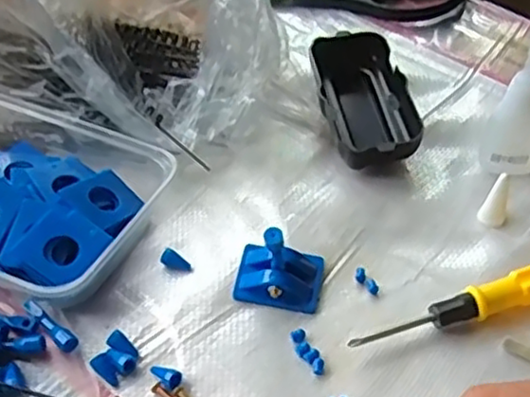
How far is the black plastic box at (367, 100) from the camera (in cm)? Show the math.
Opposite edges: (338, 33), (391, 164)
Physical size ~ 8.9 cm
Size in the image = sqrt((391 - 338)**2 + (164 - 33)**2) = 141 px
Focal length ~ 680 px
Depth = focal length * physical size / size in the image = 680 * 8.9 / 141 = 42.9 cm
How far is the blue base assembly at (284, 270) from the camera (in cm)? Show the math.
Opposite edges: (240, 260), (324, 279)
Physical size ~ 4.5 cm
Size in the image = sqrt((324 - 240)**2 + (279 - 260)**2) = 86 px
Depth = focal length * physical size / size in the image = 680 * 4.5 / 86 = 35.6 cm
